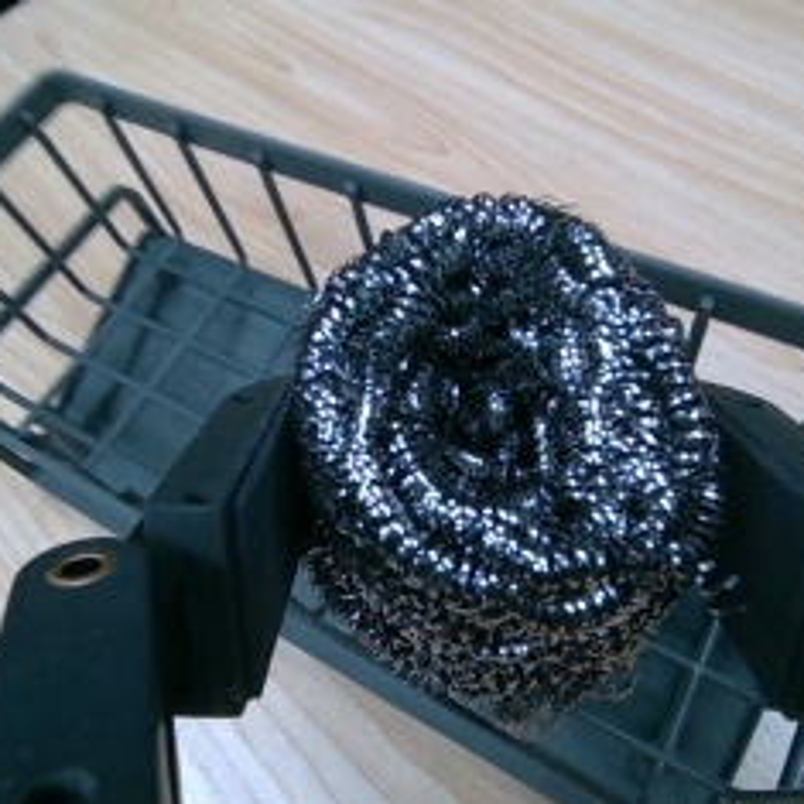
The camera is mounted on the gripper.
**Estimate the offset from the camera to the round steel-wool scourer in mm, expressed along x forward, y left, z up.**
(87, -9, -1)

